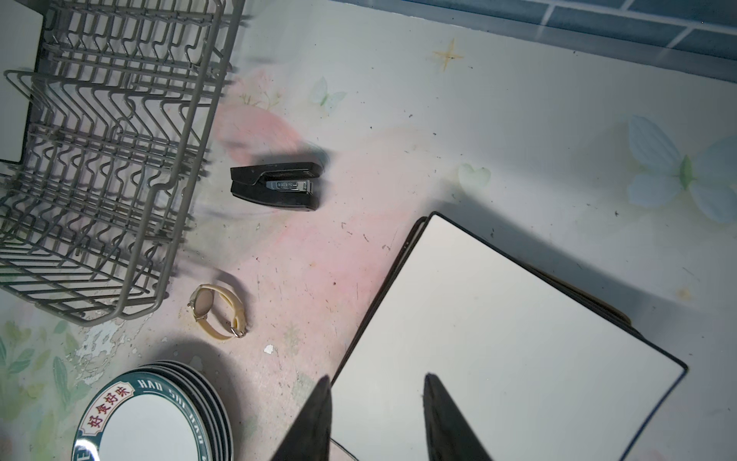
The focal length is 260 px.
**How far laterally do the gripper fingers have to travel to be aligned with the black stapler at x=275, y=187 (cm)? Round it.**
The left-right offset of the black stapler at x=275, y=187 with respect to the end effector is 11 centimeters left.

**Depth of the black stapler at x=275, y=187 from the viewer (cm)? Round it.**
In this image, the depth of the black stapler at x=275, y=187 is roughly 29 centimeters.

